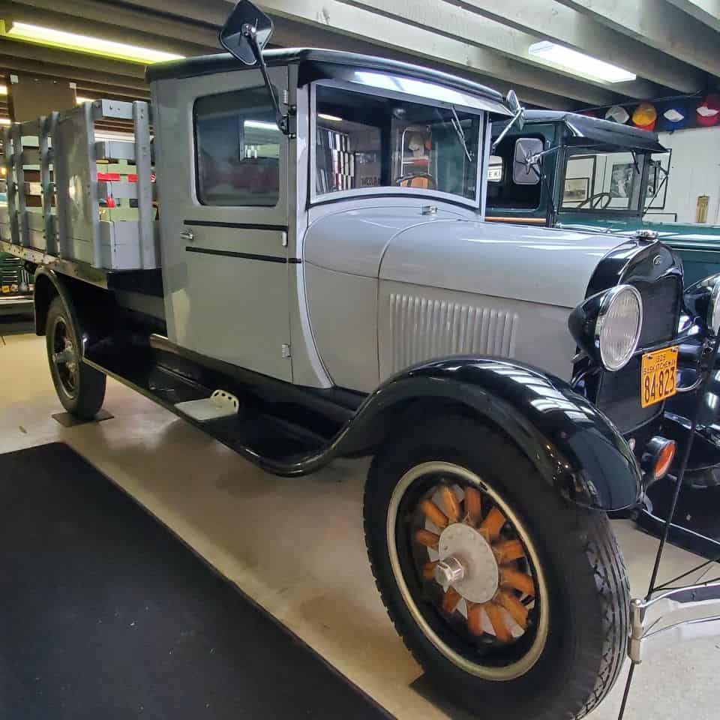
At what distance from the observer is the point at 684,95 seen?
8.46 meters

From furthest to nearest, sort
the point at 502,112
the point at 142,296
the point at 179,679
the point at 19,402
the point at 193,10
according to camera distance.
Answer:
the point at 193,10, the point at 19,402, the point at 142,296, the point at 502,112, the point at 179,679

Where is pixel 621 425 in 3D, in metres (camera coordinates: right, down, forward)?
(0.81, 0.20, 1.91)

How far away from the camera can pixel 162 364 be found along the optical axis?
11.1 ft

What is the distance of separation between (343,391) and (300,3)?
412 centimetres

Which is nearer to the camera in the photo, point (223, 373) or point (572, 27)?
point (223, 373)

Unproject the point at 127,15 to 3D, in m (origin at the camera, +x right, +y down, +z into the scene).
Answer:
(-2.12, -3.14, 5.62)

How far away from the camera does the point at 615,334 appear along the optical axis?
165cm

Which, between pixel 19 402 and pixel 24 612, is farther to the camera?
pixel 19 402

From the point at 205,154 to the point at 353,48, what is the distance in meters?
4.88

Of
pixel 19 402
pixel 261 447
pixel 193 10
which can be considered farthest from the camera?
pixel 193 10

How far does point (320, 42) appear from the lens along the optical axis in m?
6.45

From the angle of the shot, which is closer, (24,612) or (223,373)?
(24,612)

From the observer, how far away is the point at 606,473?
1.37 meters

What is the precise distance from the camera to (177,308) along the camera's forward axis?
2.94 metres

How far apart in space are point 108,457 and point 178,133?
181 cm

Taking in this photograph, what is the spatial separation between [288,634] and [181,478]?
4.51 ft

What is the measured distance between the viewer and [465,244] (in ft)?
6.65

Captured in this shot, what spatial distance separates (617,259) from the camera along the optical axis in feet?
5.62

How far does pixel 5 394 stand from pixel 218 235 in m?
2.88

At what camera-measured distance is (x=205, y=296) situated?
9.06ft

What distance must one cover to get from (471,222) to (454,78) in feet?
2.02

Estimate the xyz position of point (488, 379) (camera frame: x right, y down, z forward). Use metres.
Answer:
(0.32, 0.05, 1.52)
